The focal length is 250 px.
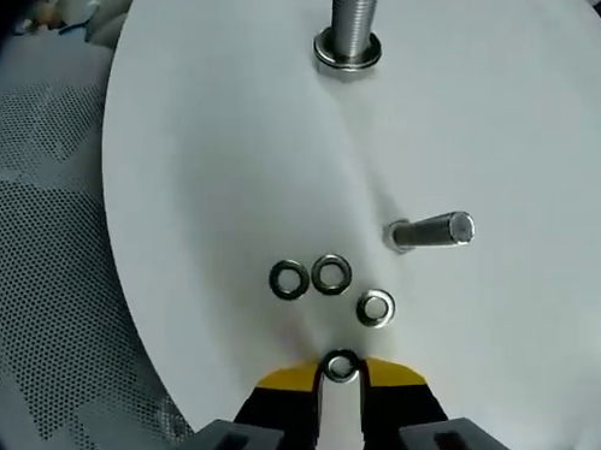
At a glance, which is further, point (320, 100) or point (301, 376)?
point (320, 100)

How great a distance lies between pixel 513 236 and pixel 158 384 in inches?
9.76

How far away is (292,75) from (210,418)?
21.4 centimetres

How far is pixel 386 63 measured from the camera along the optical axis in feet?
0.421

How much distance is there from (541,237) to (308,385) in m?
0.165

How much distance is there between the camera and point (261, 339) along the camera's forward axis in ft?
0.395

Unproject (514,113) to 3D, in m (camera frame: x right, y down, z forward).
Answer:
(0.145, -0.085, 0.119)

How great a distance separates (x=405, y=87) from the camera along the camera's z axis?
0.126 metres

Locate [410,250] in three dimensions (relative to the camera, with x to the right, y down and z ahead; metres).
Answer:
(0.053, 0.012, 0.116)

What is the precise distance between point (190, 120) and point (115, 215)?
0.077 meters

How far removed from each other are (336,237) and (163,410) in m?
0.174

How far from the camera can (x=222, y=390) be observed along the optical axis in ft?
0.393

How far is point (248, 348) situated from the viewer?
0.396ft

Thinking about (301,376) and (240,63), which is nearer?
(301,376)

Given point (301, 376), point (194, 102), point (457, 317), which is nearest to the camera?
point (301, 376)

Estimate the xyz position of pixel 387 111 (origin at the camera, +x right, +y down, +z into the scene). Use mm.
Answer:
(46, -64, 125)

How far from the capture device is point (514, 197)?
114 mm

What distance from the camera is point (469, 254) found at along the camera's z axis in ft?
0.377

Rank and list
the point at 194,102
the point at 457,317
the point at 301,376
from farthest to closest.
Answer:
the point at 194,102
the point at 457,317
the point at 301,376

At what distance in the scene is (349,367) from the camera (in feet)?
0.375

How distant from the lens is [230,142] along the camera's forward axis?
131 millimetres

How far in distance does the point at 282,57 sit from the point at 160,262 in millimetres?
141
